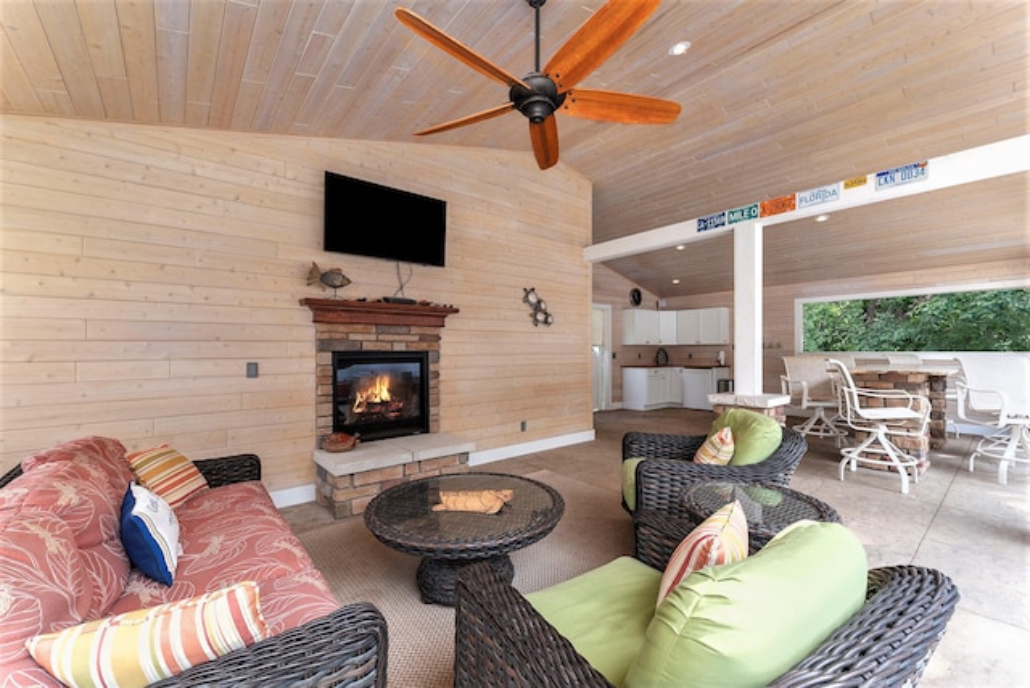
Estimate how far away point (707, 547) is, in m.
1.084
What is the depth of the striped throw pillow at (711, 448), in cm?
242.8
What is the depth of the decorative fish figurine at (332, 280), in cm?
345.1
